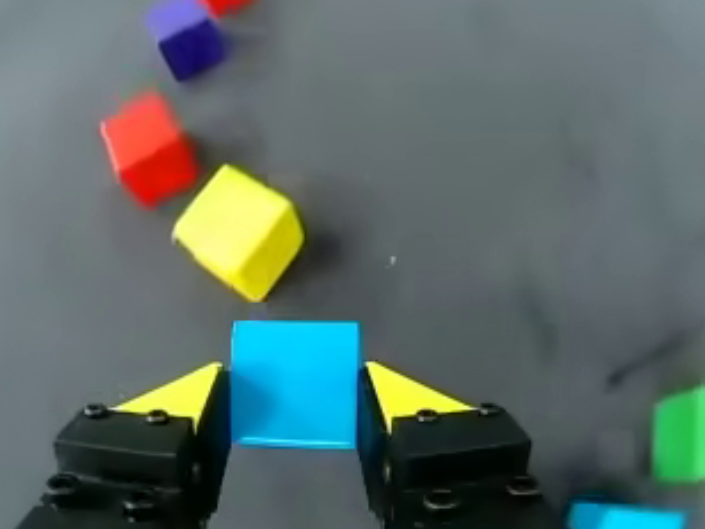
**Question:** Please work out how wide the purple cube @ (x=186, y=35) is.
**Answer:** approx. 1.2 inches

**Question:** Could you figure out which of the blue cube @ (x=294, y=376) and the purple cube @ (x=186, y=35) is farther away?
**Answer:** the purple cube

